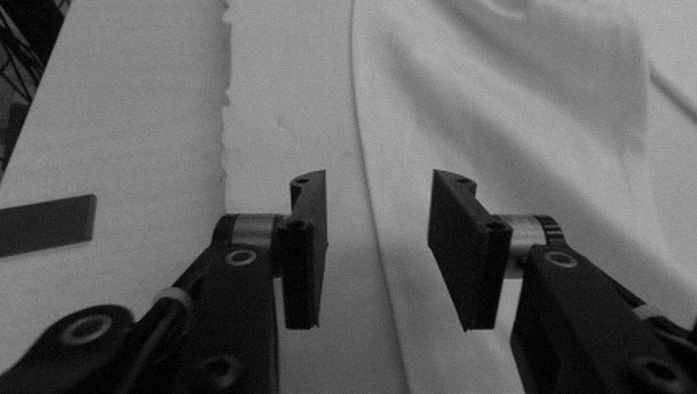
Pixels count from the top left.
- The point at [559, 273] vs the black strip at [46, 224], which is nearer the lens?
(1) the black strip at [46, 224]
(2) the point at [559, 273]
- (2) the point at [559, 273]
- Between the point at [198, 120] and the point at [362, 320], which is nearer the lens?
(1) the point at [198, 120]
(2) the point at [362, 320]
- (2) the point at [362, 320]
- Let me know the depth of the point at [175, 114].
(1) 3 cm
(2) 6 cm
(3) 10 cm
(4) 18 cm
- (4) 18 cm
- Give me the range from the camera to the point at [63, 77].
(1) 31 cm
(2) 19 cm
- (2) 19 cm
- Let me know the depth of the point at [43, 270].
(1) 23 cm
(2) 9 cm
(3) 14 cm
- (3) 14 cm
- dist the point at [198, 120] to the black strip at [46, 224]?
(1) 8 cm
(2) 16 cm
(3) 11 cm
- (1) 8 cm
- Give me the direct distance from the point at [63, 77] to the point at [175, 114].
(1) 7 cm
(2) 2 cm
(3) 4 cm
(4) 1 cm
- (1) 7 cm
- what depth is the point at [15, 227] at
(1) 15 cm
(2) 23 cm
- (1) 15 cm
